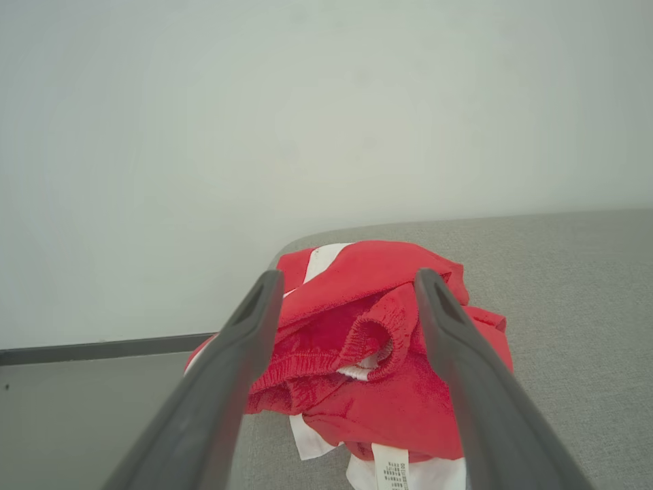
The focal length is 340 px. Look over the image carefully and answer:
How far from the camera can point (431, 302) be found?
0.091m

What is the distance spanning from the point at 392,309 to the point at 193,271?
539mm

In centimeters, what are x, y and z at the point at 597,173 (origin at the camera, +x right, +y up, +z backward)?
(42.2, 11.3, -47.9)

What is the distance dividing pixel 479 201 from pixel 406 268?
0.375m

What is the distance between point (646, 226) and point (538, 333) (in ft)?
0.821

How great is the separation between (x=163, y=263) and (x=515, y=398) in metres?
0.653

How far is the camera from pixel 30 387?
68.5cm

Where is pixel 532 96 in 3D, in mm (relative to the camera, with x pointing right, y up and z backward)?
(271, 197, -423)

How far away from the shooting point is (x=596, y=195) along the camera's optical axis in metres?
0.502

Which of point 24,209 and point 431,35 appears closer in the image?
point 431,35

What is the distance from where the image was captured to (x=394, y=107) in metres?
0.446

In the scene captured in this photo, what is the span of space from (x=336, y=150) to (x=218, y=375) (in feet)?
1.466

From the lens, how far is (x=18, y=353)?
756mm

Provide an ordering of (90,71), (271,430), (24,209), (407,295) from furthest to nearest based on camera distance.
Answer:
1. (24,209)
2. (90,71)
3. (271,430)
4. (407,295)

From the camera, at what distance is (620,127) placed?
436mm

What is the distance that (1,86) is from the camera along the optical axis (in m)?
0.452

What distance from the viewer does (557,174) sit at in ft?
1.590

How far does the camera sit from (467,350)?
0.072 meters

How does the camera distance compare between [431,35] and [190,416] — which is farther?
[431,35]

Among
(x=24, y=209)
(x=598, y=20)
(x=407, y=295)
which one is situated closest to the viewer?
(x=407, y=295)

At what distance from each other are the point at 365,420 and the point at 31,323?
2.787 feet

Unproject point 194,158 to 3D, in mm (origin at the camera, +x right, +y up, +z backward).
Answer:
(-185, 121, -504)
